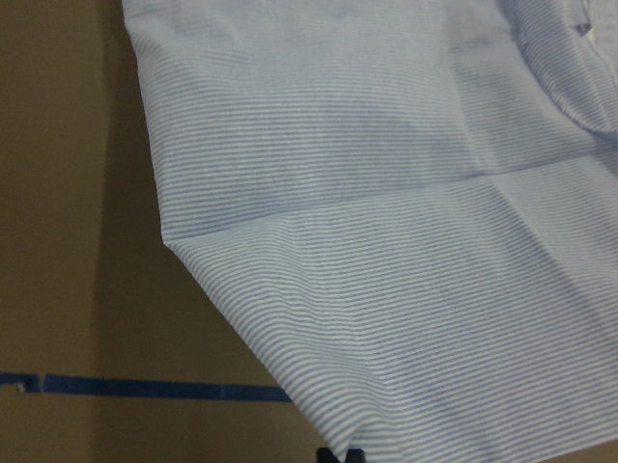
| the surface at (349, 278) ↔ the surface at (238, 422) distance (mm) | 105 |
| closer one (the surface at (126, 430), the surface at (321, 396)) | surface at (321, 396) |
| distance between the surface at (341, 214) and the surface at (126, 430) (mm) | 164 |
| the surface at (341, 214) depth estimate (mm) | 255 |
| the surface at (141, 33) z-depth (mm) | 245 |
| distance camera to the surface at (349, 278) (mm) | 242 |
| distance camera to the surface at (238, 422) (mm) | 256 |
